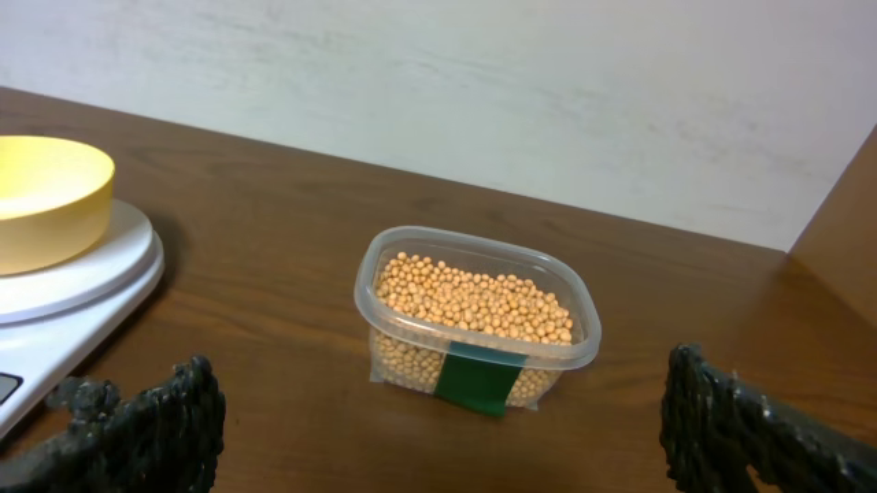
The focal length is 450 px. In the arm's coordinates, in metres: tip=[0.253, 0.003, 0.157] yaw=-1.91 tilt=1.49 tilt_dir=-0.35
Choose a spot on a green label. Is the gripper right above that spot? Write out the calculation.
Green label: at (481, 380)
Going straight down, the gripper lands: below the image
Offset right in the image ~ 0.051 m
Offset up in the image ~ 0.134 m
Image right, in the arm's axes = (cos(yaw), sin(yaw)) = (cos(-1.91), sin(-1.91)) = (-0.333, -0.943)
Image up, in the arm's axes = (-sin(yaw), cos(yaw)) = (0.943, -0.333)
Move = offset right * image right + offset up * image up = 0.051 * (-0.333, -0.943) + 0.134 * (0.943, -0.333) = (0.109, -0.093) m
New position = tip + move = (0.253, 0.003) + (0.109, -0.093) = (0.362, -0.090) m
Distance to move = sqrt(0.109**2 + (-0.093)**2) = 0.143 m
Lined up (within 0.02 m)? 0.143 >= 0.02, so no
